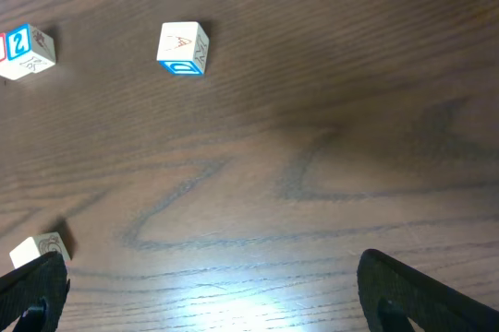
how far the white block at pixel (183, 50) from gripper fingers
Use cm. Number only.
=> 17.7
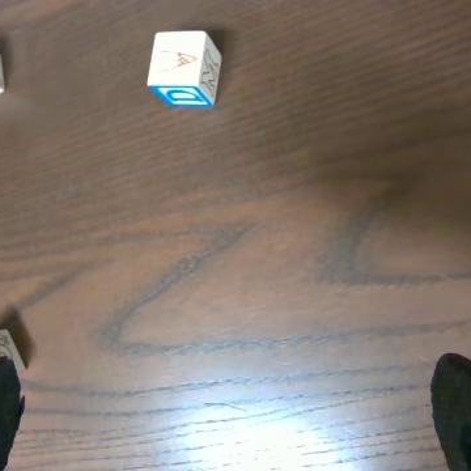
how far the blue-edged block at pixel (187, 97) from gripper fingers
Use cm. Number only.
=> 18.2
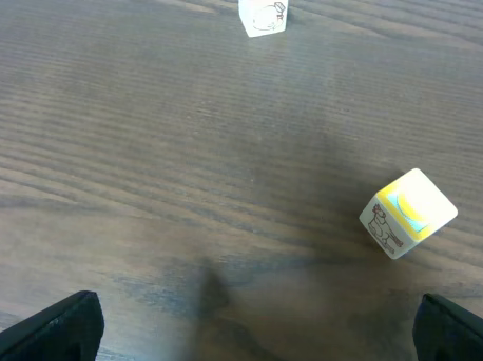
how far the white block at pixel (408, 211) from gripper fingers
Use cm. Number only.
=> 10.3
